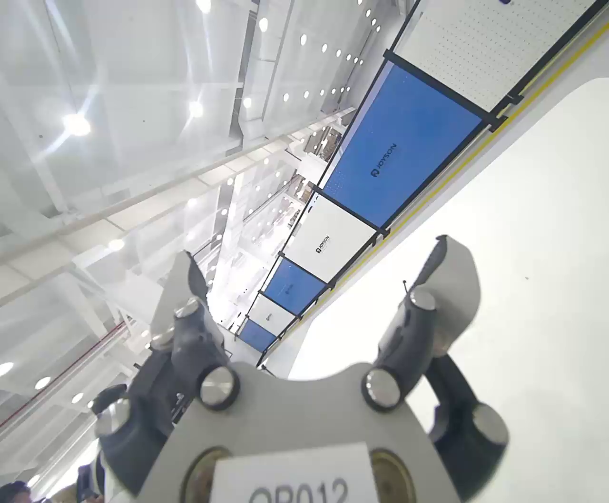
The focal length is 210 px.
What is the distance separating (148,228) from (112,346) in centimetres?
238.8

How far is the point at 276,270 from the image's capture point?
9.545 ft

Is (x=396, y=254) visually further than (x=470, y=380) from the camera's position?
Yes

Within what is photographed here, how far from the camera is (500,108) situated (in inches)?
58.75

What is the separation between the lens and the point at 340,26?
510.2 centimetres

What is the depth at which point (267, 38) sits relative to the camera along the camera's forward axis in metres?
3.93

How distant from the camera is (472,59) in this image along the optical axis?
137.6 centimetres

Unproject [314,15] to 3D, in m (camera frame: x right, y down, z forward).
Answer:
(-0.066, -4.544, 4.343)

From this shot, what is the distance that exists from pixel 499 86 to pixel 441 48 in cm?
46.4

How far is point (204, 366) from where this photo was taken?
0.06m

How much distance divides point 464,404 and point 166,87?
4617 millimetres

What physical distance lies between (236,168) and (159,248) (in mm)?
2391

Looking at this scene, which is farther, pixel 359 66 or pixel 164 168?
pixel 359 66

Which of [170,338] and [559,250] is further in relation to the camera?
[559,250]

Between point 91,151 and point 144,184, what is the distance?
950 millimetres

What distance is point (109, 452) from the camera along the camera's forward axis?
5.3 centimetres

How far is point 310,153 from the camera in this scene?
5.96 meters

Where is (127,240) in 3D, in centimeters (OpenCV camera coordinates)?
(-333.7, 6.4, 371.1)

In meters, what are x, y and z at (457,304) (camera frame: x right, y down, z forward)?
(0.050, 0.024, 0.076)

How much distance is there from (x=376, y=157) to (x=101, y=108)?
11.976 feet

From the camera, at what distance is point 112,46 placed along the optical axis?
2502mm

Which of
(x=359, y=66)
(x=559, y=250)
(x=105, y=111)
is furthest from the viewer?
(x=359, y=66)

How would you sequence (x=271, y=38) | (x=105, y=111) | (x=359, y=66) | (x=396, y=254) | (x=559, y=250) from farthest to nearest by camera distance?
(x=359, y=66) → (x=271, y=38) → (x=105, y=111) → (x=396, y=254) → (x=559, y=250)
